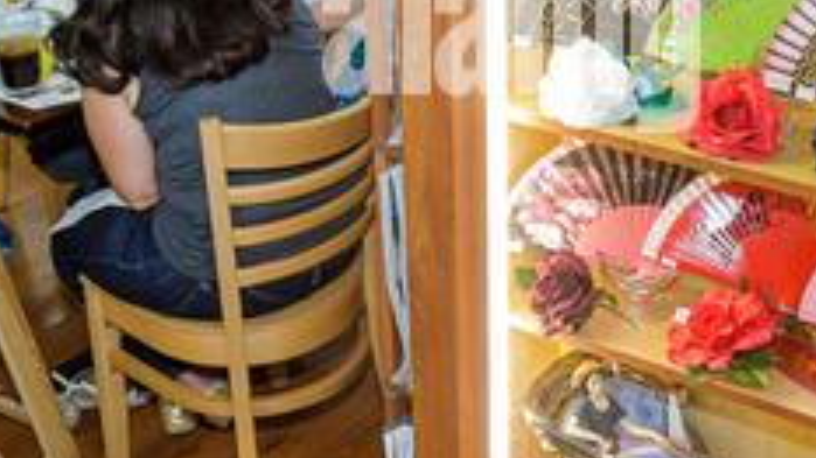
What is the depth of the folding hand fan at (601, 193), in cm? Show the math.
Opposite edges: (514, 183), (679, 192)
True size ≈ 24.7 cm
Size in the image = √((679 − 514)² + (192 − 183)²) = 165 px
Focal length ≈ 1210 px
Depth = focal length × true size / size in the image = 1210 × 24.7 / 165 = 181.1 cm
